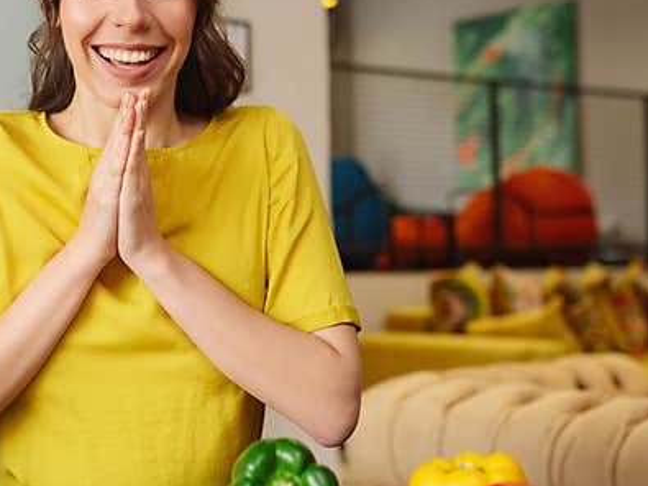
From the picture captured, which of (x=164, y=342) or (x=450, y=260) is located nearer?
(x=164, y=342)

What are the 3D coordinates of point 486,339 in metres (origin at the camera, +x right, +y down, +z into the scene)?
(0.87, 0.52, 7.20)

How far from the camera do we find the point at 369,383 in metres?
7.03

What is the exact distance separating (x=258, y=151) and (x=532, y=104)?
11185 mm

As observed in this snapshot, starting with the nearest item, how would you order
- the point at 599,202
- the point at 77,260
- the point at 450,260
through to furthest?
1. the point at 77,260
2. the point at 450,260
3. the point at 599,202

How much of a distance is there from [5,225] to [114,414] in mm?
294

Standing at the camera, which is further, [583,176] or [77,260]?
[583,176]

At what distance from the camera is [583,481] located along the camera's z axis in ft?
9.61

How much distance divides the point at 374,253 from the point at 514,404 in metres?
5.30

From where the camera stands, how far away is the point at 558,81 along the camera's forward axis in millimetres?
12700

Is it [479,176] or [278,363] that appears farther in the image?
[479,176]

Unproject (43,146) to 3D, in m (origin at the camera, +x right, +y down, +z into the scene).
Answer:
(-0.39, -0.13, 1.77)

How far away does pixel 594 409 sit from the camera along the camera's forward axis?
3091 mm

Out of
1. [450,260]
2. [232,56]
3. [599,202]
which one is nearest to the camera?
[232,56]

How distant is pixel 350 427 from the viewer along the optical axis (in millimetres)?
1704

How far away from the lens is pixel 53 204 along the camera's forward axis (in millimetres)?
1747

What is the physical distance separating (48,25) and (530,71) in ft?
37.5

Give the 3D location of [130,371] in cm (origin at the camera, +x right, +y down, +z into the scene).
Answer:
(-25, 17, 167)

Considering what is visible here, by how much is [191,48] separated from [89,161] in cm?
24

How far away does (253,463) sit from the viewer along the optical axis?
1.30 metres

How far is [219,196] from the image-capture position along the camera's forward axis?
1.81 m

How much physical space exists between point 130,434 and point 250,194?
1.25 feet

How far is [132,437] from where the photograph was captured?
167 centimetres
